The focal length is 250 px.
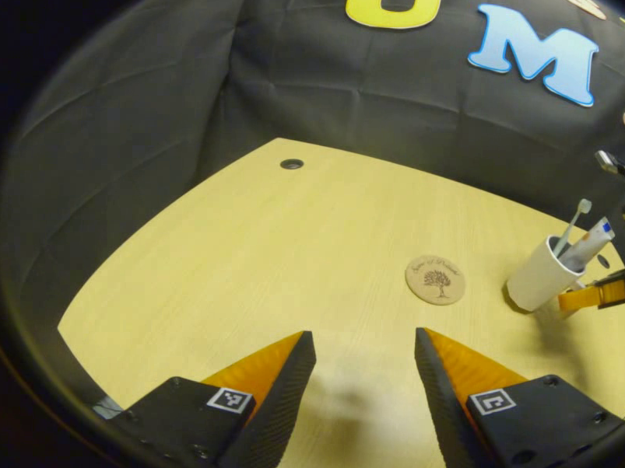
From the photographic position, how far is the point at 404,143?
696mm

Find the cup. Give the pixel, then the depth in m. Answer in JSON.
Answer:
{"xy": [542, 277], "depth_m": 0.230}

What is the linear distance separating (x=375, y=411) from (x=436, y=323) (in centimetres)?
15.9

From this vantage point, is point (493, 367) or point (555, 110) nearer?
point (493, 367)

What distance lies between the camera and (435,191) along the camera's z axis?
54.4 centimetres

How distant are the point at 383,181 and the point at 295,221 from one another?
0.859ft

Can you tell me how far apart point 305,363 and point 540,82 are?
2.901 ft

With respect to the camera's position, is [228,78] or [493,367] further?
[228,78]

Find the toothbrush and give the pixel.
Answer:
(573, 224)

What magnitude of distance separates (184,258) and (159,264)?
47 mm

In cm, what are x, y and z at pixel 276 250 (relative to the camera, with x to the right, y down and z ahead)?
(-5.6, 2.9, 38.4)

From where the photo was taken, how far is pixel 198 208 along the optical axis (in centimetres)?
45.7

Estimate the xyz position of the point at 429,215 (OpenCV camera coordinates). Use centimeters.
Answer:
(23.7, -4.3, 46.8)

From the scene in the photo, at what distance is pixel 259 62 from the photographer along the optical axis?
710 mm

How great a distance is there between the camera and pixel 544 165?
0.491 metres

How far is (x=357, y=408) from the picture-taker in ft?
0.671

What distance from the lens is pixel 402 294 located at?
325 mm

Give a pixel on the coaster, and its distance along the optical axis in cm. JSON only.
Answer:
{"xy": [436, 279], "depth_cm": 33.6}

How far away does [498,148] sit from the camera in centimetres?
55.5

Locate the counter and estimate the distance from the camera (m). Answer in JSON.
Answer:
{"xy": [275, 258], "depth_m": 0.372}

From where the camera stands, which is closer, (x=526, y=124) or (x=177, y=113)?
(x=526, y=124)
